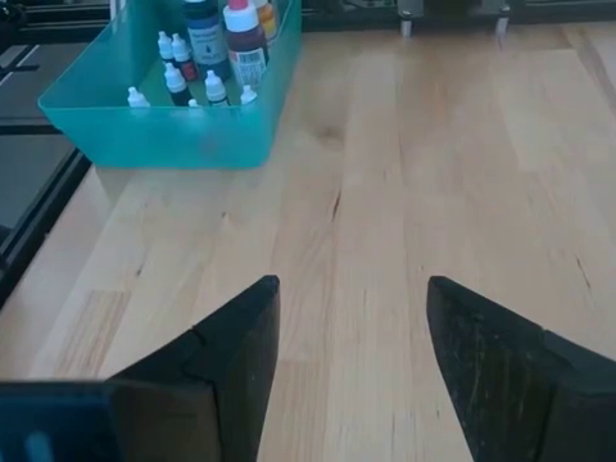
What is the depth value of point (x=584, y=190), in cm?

30.8

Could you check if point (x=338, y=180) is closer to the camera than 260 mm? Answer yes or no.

No

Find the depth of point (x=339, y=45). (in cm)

48.3

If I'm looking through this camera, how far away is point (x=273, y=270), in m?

0.292

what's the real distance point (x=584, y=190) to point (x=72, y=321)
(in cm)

38.0

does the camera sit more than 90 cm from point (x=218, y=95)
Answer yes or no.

No

